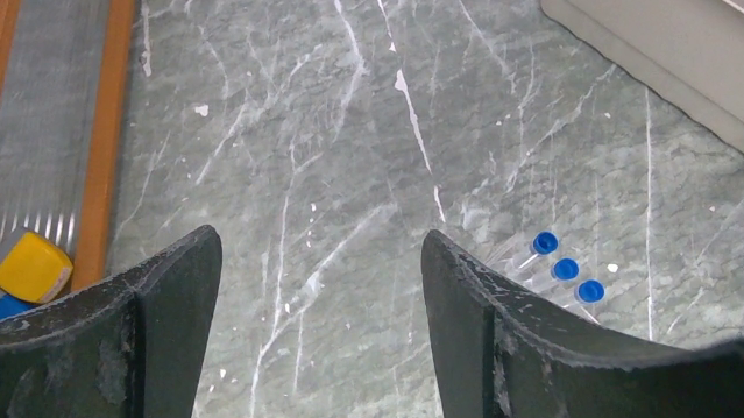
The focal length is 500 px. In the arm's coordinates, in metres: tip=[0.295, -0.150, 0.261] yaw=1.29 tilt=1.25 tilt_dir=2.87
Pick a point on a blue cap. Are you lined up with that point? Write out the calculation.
Blue cap: pixel (562, 270)
Where the gripper would land if lowered vertically: (342, 318)
Error right in the image ≈ 0.136 m
Error up in the image ≈ 0.020 m
Image right, in the arm's axes = (cos(yaw), sin(yaw)) = (cos(1.29), sin(1.29)) = (0.277, 0.961)
Image up, in the arm's axes = (-sin(yaw), cos(yaw)) = (-0.961, 0.277)
Move = error right * image right + error up * image up = 0.136 * (0.277, 0.961) + 0.020 * (-0.961, 0.277) = (0.018, 0.136) m
Target = tip + move = (0.295, -0.150) + (0.018, 0.136) = (0.313, -0.014) m
Length of the move = sqrt(0.018^2 + 0.136^2) = 0.137 m
Lined up (within 0.02 m)? 0.137 >= 0.02, so no
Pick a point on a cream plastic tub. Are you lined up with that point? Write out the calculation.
Cream plastic tub: pixel (721, 35)
Where the gripper would land if lowered vertically: (342, 318)
Error right in the image ≈ 0.253 m
Error up in the image ≈ 0.171 m
Image right, in the arm's axes = (cos(yaw), sin(yaw)) = (cos(1.29), sin(1.29)) = (0.277, 0.961)
Image up, in the arm's axes = (-sin(yaw), cos(yaw)) = (-0.961, 0.277)
Move = error right * image right + error up * image up = 0.253 * (0.277, 0.961) + 0.171 * (-0.961, 0.277) = (-0.094, 0.290) m
Target = tip + move = (0.295, -0.150) + (-0.094, 0.290) = (0.201, 0.140) m
Length of the move = sqrt((-0.094)^2 + 0.290^2) = 0.305 m
Lined up (within 0.02 m)? 0.305 >= 0.02, so no
